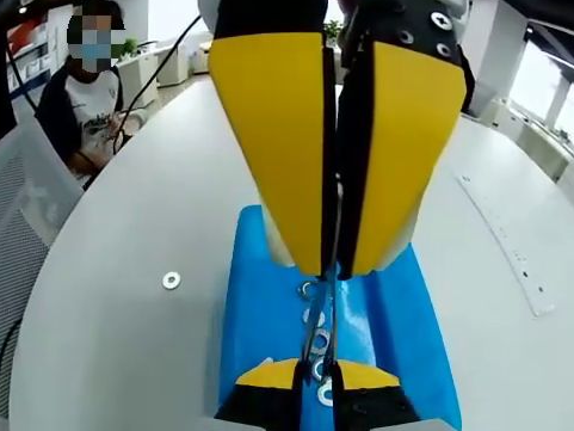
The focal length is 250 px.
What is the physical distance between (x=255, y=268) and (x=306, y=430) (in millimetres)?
127

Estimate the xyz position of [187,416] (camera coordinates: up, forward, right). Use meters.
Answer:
(-0.123, 0.115, -0.070)

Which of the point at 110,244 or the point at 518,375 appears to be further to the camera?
the point at 110,244

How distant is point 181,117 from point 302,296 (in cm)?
43.5

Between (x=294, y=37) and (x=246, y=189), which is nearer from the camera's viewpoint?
(x=294, y=37)

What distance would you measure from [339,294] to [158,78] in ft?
14.260

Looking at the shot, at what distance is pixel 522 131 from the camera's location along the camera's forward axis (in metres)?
1.743

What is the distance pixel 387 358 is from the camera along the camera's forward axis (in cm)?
14.5

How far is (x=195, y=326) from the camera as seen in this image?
0.163 meters

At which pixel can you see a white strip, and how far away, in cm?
(510, 256), 22.6 cm

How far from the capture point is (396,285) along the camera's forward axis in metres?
0.164

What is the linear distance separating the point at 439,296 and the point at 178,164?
0.344 m

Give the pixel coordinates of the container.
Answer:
(414, 363)

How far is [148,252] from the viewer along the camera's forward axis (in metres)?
0.210

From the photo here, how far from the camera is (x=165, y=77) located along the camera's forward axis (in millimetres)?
3251

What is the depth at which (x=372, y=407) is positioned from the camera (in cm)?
5.8

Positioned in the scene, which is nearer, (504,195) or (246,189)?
(246,189)

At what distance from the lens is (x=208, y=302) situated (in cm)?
17.8

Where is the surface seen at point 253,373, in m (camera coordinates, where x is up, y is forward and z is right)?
(-0.060, 0.084, -0.015)

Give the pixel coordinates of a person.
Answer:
[86, 88]
